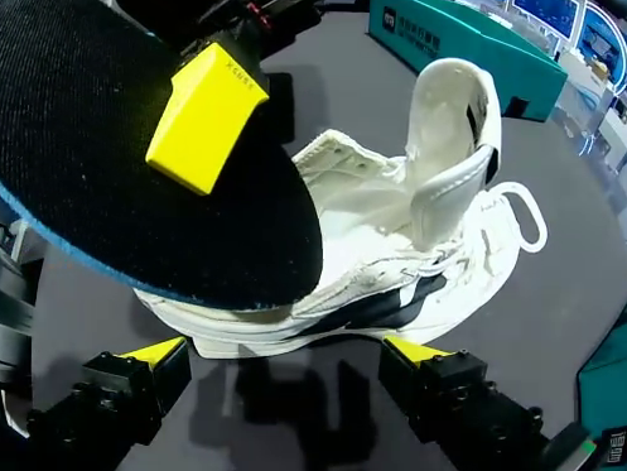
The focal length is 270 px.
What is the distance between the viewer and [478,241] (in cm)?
15.2

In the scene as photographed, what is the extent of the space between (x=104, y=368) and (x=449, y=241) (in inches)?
5.97

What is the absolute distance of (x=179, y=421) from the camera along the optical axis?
151 millimetres

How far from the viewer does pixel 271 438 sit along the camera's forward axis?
0.493ft

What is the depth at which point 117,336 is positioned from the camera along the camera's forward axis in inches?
7.12

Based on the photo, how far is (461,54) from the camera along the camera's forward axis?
27.8 cm

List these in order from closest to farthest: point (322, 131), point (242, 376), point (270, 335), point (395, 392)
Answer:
1. point (395, 392)
2. point (270, 335)
3. point (242, 376)
4. point (322, 131)

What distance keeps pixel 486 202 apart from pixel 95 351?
0.336 meters

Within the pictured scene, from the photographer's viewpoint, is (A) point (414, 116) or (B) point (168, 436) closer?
(A) point (414, 116)

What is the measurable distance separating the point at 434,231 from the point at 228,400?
177 mm

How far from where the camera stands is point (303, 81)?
0.372m

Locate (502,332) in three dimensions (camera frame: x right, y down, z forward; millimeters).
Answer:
(175, 84, 187)

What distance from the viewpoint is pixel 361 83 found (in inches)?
14.56

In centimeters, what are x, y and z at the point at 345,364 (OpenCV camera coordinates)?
(2.5, 9.4, 18.1)

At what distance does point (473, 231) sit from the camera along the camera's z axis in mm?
146

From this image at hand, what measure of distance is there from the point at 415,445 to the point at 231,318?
0.561 ft

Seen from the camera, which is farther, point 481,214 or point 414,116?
point 481,214

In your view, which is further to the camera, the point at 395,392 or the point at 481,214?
the point at 481,214

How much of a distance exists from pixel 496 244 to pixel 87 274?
37.7 centimetres

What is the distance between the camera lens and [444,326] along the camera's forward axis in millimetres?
173

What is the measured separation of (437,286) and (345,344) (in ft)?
0.270

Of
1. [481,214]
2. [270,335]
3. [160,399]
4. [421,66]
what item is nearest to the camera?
[160,399]

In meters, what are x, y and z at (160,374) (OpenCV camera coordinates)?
(-0.052, 0.048, 0.072)
